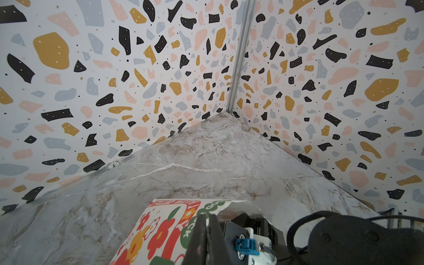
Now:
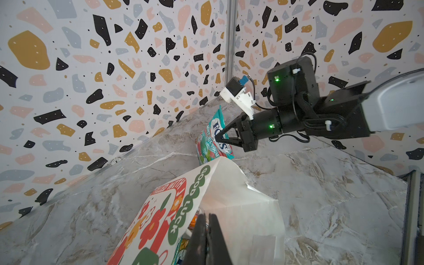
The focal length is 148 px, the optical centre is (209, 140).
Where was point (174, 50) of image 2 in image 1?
[187, 66]
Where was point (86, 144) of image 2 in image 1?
[87, 145]
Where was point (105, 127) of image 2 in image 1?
[109, 130]
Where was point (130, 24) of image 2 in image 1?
[151, 39]
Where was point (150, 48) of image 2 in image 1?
[166, 62]
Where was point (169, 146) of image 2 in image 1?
[170, 156]
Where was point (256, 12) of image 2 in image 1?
[265, 45]
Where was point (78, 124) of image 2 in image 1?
[83, 124]
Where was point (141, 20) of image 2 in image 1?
[162, 36]
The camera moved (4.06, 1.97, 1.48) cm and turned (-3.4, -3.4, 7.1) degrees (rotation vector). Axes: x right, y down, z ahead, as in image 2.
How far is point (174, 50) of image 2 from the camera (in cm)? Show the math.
In image 1: (187, 66)
Lens distortion: small, but non-square pixels can throw off triangulation
Estimated depth ≈ 52.3 cm
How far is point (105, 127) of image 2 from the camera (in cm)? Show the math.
In image 1: (109, 130)
Lens distortion: small
Corrected for the turn = (109, 130) rotated by (3.4, 3.4, -7.1) degrees = (120, 133)
Shift in x = 120 − 105 = 15 px
Pixels from centre = 120 − 209 = -89 px
Depth = (focal length × move right − pixels from centre × move ahead) / shift = (148 × 4.06 − (-89) × 1.48) / 15 = (600.88 − (-131.72)) / 15 = 732.6 / 15 = 48.8 cm
